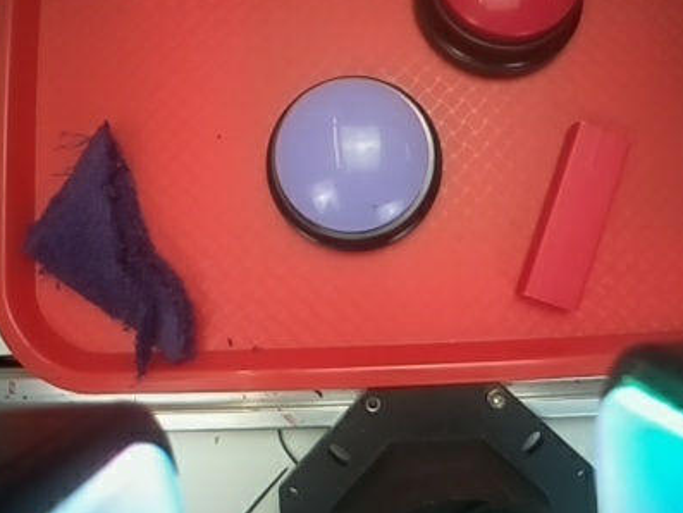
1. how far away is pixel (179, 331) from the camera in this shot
28cm
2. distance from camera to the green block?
I can't see the green block here.
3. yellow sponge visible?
no
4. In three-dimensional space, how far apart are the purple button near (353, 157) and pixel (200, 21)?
12cm
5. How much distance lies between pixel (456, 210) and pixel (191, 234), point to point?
14cm
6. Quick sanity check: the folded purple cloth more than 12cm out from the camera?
yes
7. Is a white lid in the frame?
no
